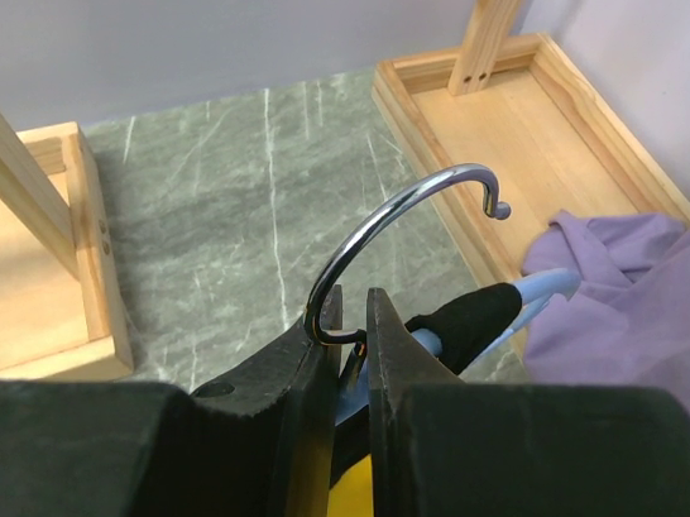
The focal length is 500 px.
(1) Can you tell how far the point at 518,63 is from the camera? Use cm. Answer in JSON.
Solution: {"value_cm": 61.2}
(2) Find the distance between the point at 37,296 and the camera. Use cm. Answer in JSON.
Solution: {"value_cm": 43.6}
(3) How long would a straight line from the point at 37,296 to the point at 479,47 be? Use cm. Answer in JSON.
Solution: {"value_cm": 50.4}
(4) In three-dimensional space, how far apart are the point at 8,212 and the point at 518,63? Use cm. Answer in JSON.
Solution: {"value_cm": 58.9}
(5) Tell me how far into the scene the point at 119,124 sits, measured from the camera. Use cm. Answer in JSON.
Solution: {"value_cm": 53.8}
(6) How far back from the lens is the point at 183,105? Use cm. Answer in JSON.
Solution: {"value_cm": 55.8}
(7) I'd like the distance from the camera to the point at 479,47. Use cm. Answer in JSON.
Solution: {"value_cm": 53.9}
